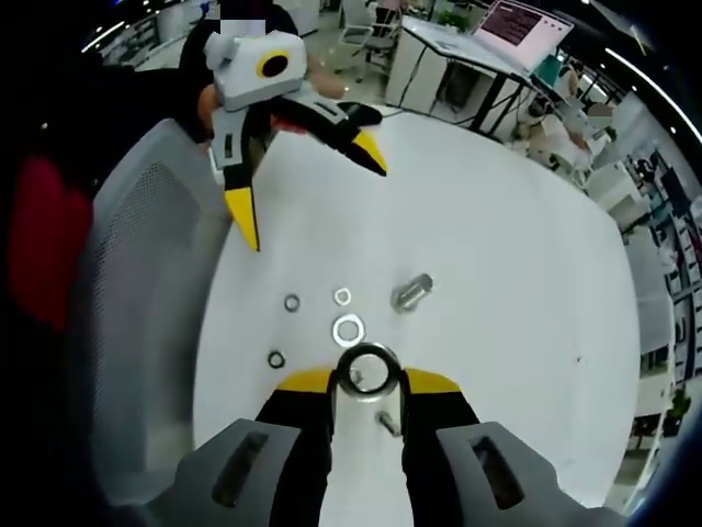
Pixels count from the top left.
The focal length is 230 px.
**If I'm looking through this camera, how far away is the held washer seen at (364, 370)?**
22.7 centimeters

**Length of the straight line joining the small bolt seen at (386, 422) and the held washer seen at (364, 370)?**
6.0 centimeters

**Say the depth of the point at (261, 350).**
22.1 centimeters

